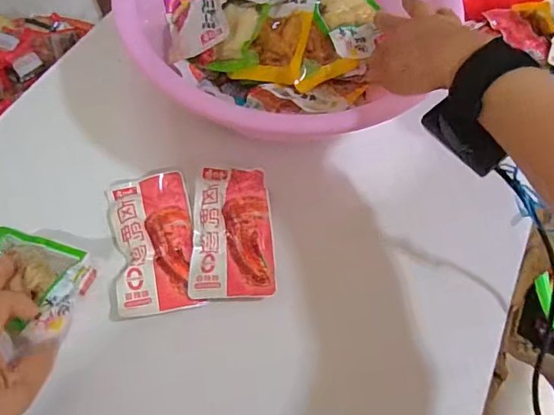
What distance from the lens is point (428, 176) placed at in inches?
19.46

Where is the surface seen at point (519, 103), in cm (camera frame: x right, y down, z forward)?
(16.0, -6.9, 30.0)

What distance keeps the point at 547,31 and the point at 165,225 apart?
2.473 feet

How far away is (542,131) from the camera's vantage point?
0.293 m

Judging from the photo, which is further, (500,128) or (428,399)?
(428,399)

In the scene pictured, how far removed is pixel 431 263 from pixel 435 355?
0.085m

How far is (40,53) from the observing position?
666 mm

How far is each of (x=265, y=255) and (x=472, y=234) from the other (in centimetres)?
21.6

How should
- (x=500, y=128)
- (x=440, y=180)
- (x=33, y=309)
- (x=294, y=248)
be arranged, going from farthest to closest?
(x=440, y=180)
(x=294, y=248)
(x=33, y=309)
(x=500, y=128)

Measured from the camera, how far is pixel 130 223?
1.408 feet

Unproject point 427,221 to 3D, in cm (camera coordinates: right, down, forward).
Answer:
(16.0, 1.4, 48.8)

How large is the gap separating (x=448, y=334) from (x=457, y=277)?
2.24 inches

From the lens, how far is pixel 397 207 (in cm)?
49.7

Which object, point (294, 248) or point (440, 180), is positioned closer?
point (294, 248)

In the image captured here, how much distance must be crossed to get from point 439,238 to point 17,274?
404 mm

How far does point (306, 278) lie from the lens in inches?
16.73

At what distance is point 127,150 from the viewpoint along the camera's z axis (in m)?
0.470

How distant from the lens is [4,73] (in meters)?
0.654

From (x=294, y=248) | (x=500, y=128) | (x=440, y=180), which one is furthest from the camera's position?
(x=440, y=180)

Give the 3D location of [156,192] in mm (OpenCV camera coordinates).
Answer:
(-119, -15, 448)

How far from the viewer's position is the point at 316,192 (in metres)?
0.454

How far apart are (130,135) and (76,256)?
13.8 centimetres

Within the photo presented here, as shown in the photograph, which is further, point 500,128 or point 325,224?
point 325,224
